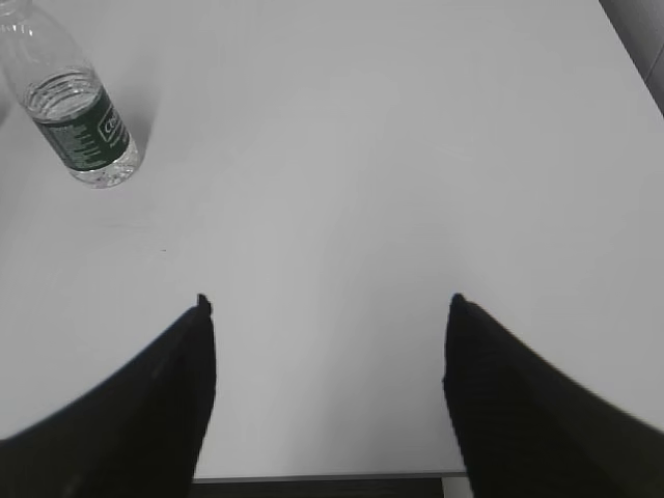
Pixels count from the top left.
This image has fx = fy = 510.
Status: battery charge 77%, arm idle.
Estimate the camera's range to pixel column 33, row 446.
Roughly 6.8 centimeters.

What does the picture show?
A mostly bare white surface seen from above, with an upright object near the top left corner and two dark gripper fingers at the bottom.

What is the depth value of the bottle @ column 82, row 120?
The camera is 39.6 centimeters from the bottle @ column 82, row 120.

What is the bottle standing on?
The bottle is standing on a white tabletop.

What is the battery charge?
The battery charge is 77%.

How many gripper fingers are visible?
Two fingers

